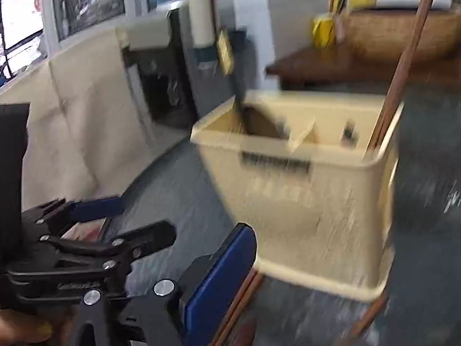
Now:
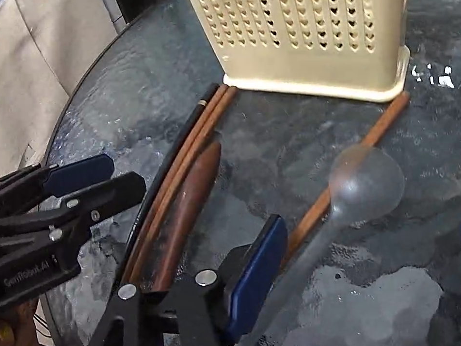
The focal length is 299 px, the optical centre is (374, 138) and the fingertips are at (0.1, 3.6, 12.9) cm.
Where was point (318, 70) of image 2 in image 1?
[322, 271]
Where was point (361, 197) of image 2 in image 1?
out of view
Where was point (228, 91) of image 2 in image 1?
[257, 276]
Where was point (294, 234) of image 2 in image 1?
out of view
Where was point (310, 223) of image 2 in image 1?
out of view
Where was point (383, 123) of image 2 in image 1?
[365, 319]
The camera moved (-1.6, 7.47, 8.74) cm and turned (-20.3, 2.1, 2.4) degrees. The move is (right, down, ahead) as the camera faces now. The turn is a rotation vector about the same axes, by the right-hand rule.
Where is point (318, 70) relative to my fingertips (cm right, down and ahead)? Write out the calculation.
Match in image 1: (322, 271)
Lens distortion: too large to triangulate
Depth by eye ≈ 17.8 cm
Right of the camera = (x - centre x) × depth / focal length = (318 - 374) × 17.8 / 299 = -3.3 cm
Down from the camera = (y - centre y) × depth / focal length = (70 - 138) × 17.8 / 299 = -4.0 cm
Offset = (right, down, depth) - fingertips = (-3.3, -4.0, 17.8) - (0.1, 3.6, 12.9) = (-3.4, -7.6, 4.9) cm
Is that point where the fingertips would close? no
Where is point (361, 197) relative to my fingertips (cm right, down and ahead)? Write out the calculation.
Match in image 1: out of view, so can't triangulate
Depth by eye ≈ 14.4 cm
Right of the camera = (x - centre x) × depth / focal length = (361 - 374) × 14.4 / 299 = -0.6 cm
Down from the camera = (y - centre y) × depth / focal length = (197 - 138) × 14.4 / 299 = 2.8 cm
Offset = (right, down, depth) - fingertips = (-0.6, 2.8, 14.4) - (0.1, 3.6, 12.9) = (-0.7, -0.8, 1.5) cm
Is that point where the fingertips would close? no
